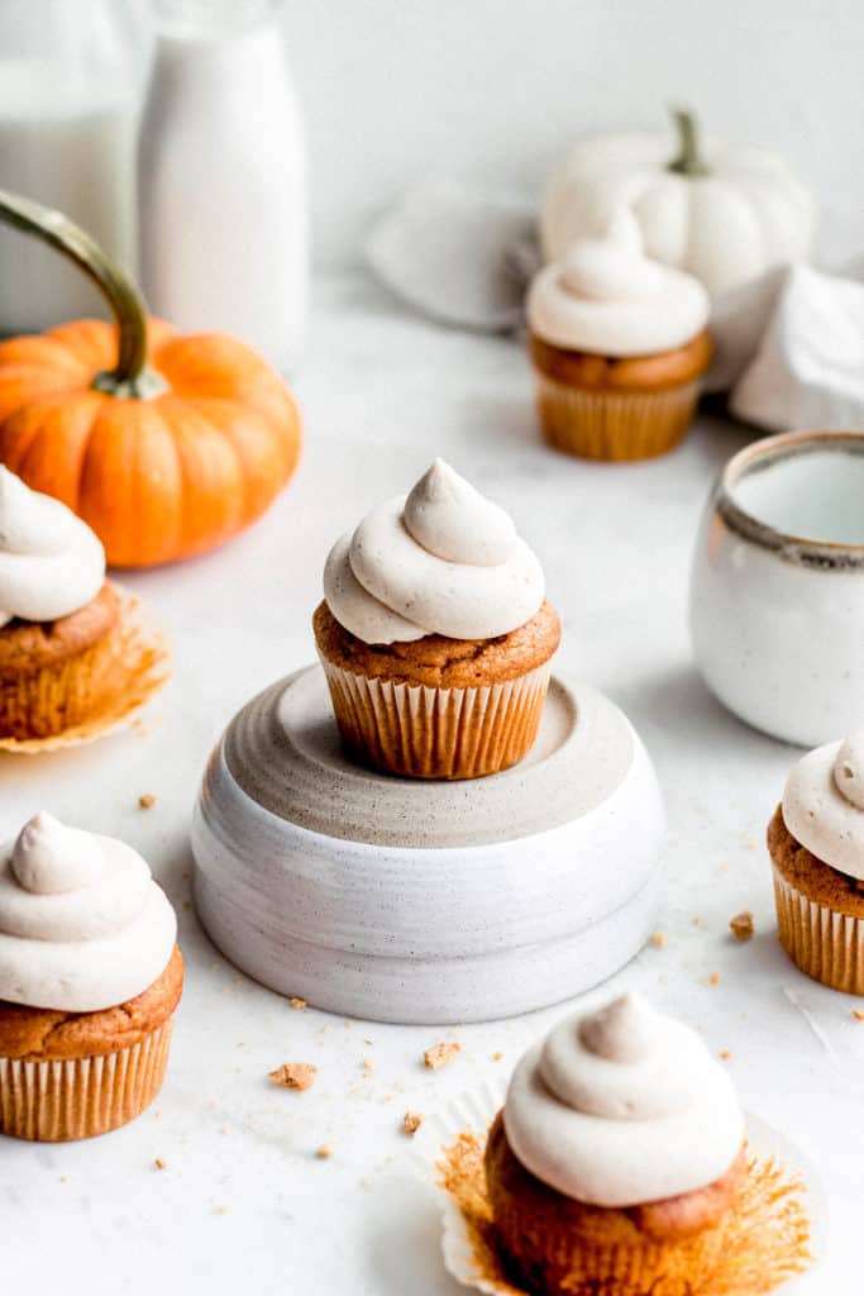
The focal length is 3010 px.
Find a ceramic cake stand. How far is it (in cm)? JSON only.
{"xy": [425, 865], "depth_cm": 85.1}
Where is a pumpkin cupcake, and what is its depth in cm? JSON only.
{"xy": [435, 634], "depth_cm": 85.8}
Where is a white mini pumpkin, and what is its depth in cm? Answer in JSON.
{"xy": [685, 203], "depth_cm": 124.2}
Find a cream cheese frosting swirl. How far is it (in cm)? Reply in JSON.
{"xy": [624, 1109], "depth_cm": 73.6}
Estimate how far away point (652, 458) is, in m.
1.21
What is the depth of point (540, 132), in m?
1.37
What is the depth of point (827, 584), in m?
0.95
